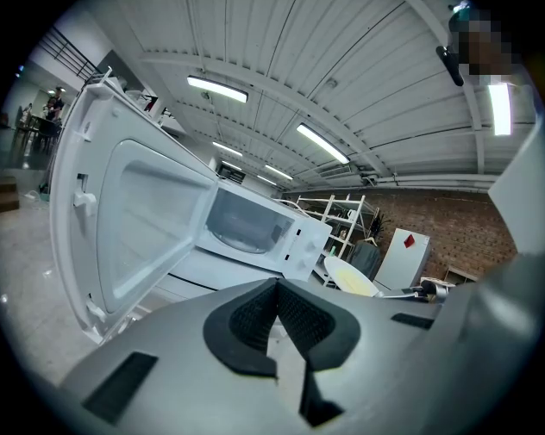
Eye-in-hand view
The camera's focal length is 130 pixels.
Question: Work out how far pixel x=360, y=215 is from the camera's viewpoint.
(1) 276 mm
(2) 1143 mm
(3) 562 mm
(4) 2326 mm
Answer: 4

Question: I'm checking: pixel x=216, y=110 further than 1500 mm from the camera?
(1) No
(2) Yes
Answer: 2

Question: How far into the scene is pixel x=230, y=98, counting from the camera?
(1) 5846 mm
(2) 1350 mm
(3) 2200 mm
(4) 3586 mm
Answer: 3

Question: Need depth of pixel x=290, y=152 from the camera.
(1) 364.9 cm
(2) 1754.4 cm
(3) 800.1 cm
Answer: 1

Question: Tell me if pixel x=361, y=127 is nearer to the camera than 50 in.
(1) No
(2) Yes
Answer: 1

